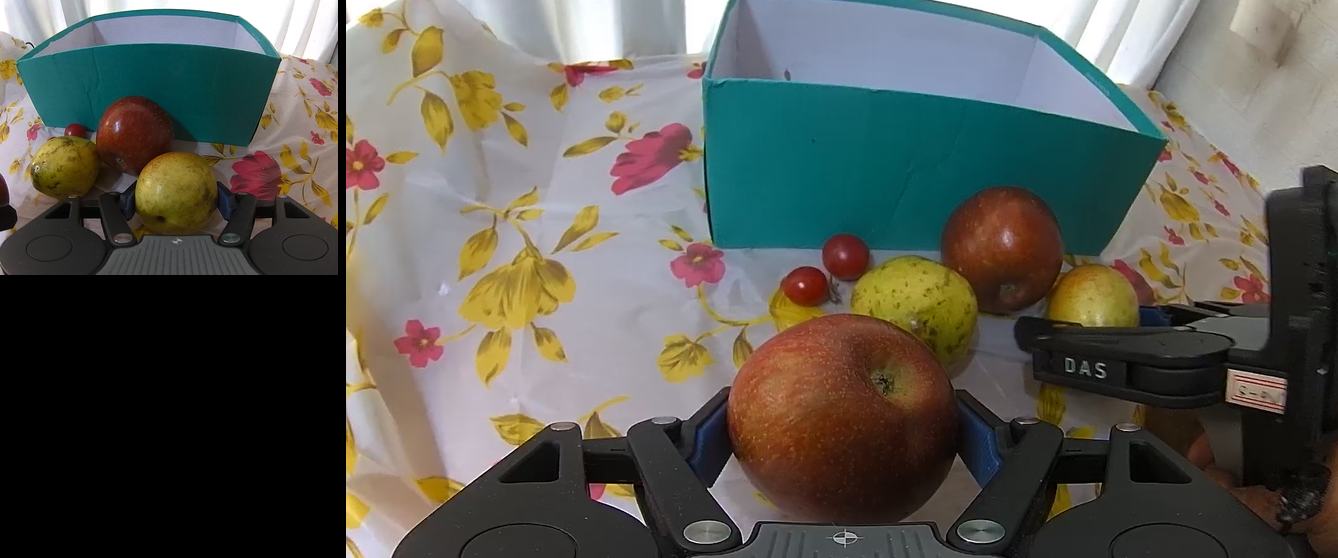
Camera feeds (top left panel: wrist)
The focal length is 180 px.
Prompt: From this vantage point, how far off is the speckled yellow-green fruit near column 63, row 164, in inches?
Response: 5.0 in.

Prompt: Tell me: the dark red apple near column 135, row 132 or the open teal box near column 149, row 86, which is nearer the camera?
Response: The dark red apple.

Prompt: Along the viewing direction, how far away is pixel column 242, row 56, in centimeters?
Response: 12.5 cm.

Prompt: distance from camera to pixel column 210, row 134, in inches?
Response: 7.7 in.

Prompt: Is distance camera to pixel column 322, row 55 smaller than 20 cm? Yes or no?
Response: No.

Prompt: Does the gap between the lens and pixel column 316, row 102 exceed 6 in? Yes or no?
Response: Yes.

